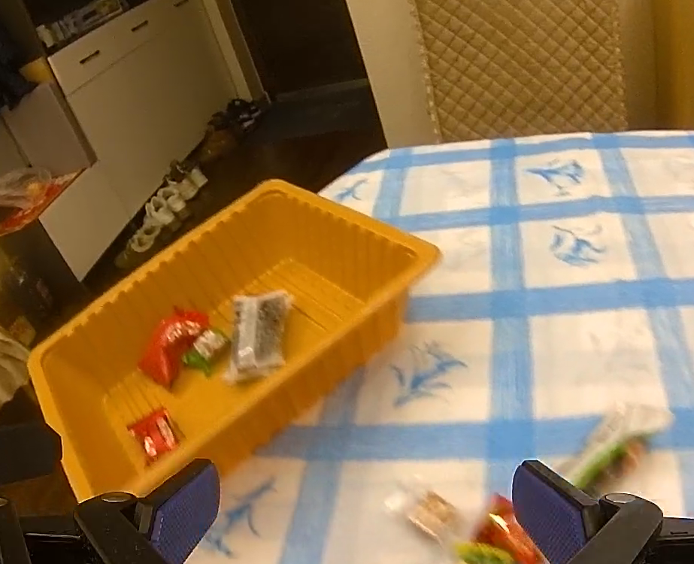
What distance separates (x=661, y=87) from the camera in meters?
1.144

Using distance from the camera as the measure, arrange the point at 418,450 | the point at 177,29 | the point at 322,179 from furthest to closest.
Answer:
the point at 177,29 > the point at 322,179 > the point at 418,450

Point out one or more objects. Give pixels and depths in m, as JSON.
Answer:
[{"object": "shallow orange plastic tray", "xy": [368, 253], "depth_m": 0.416}, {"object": "red snack packet", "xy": [171, 344], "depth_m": 0.428}, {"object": "small green-and-red candy", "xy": [209, 349], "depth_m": 0.427}, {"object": "small red wrapped snack", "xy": [153, 434], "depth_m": 0.374}, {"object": "long green-white packet", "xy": [619, 438], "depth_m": 0.262}]

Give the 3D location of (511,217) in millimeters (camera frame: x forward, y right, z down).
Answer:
(481, 144, -58)

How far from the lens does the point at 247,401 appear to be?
307mm

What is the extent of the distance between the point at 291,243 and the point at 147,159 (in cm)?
215.5

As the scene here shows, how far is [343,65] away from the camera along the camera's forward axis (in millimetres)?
3030

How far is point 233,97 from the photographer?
310.8 cm

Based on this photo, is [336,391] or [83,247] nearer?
[336,391]

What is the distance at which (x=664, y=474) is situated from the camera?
0.864 feet

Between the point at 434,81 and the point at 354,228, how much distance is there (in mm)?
831

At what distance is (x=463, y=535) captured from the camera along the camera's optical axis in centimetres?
27.5

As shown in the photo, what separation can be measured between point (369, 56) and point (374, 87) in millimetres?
89

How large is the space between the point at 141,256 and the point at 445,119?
1450 mm

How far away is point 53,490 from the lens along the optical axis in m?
1.386

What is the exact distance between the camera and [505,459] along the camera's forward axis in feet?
0.999

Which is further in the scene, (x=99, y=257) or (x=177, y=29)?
(x=177, y=29)

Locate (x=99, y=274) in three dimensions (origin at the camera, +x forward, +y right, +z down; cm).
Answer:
(215.6, -101.4, -4.8)
